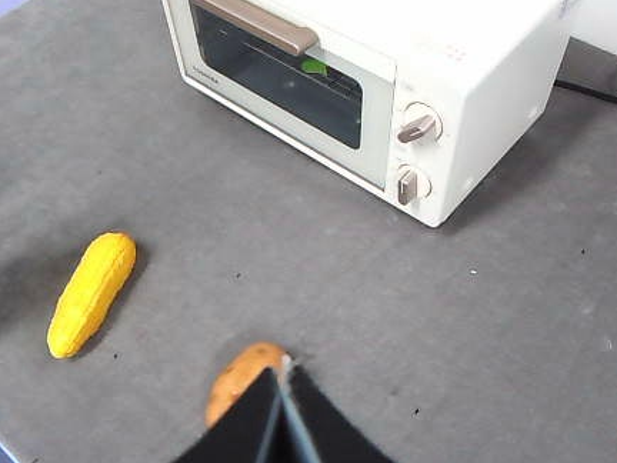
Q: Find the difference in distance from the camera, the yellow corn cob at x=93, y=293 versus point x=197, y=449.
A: 49.5 cm
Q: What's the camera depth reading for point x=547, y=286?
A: 62.1 cm
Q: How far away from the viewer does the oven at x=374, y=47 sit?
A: 53.0 cm
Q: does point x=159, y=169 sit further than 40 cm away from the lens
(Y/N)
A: Y
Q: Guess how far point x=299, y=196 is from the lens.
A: 69.4 cm
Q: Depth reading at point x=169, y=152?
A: 73.6 cm
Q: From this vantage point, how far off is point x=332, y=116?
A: 62.9 cm
